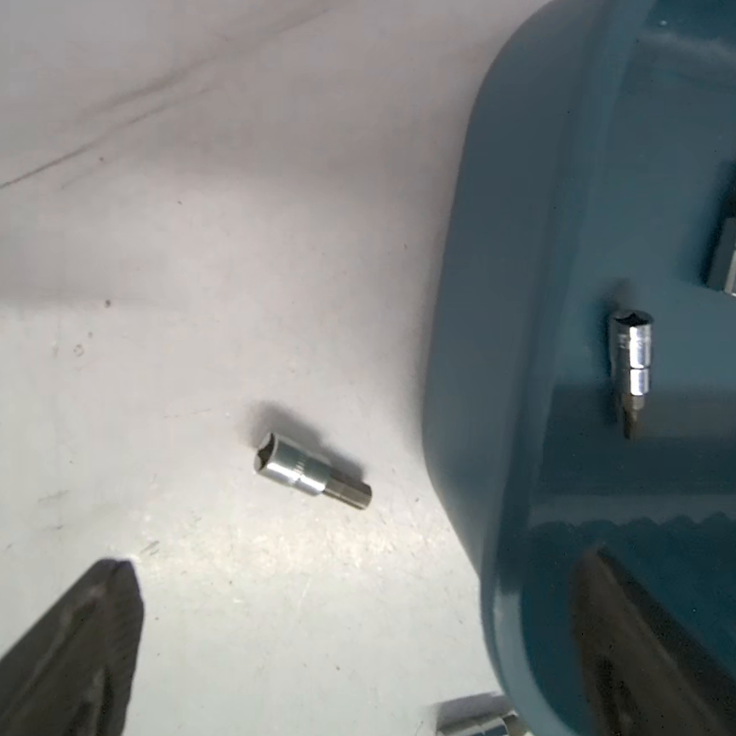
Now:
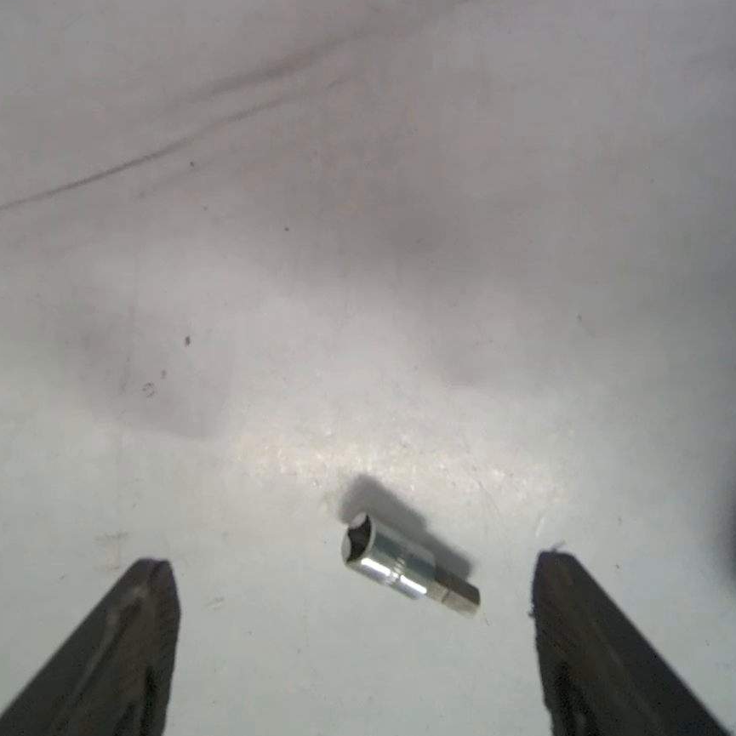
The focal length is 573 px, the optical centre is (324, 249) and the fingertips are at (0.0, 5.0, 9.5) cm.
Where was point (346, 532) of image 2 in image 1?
[256, 454]
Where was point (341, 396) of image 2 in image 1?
[238, 335]
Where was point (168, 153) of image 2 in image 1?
[82, 152]
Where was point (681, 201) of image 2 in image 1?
[455, 153]
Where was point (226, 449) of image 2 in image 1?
[149, 395]
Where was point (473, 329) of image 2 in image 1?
[331, 266]
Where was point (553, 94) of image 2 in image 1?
[356, 88]
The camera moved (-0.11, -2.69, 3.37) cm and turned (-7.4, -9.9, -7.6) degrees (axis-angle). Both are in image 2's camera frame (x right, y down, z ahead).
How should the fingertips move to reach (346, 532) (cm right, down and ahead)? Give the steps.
Same point in image 1: (256, 454)
Lens distortion: small
Without the rotation = (256, 454) rotated by (7.4, 9.9, 7.6) degrees = (335, 369)
Parallax in y = 369 - 532 = -163 px
Pixels from centre = 369 - 249 = 120 px
Depth = (focal length * move down - pixels from centre * move ahead) / parallax = (573 * (-2.69) - 120 * 3.37) / (-163) = (-1541.37 - 404.4) / (-163) = -1945.77 / (-163) = 11.9 cm
Right of the camera: about 0.4 cm
Down from the camera: about 5.5 cm
From the fingertips = (right, down, depth) - fingertips = (0.4, 5.5, 11.9) - (0.0, 5.0, 9.5) = (0.4, 0.5, 2.4) cm
If I closed now, would that point be between the fingertips? no
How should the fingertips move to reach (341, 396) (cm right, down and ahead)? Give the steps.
Same point in image 1: (238, 335)
Lens distortion: small
Without the rotation = (238, 335) rotated by (7.4, 9.9, 7.6) degrees = (332, 254)
Parallax in y = 254 - 396 = -142 px
Pixels from centre = 254 - 249 = 5 px
Depth = (focal length * move down - pixels from centre * move ahead) / parallax = (573 * (-2.69) - 5 * 3.37) / (-142) = (-1541.37 - 16.85) / (-142) = -1558.22 / (-142) = 11.0 cm
Right of the camera: about 0.3 cm
Down from the camera: about 2.6 cm
From the fingertips = (right, down, depth) - fingertips = (0.3, 2.6, 11.0) - (0.0, 5.0, 9.5) = (0.3, -2.4, 1.5) cm
If I closed now, would that point be between the fingertips? no
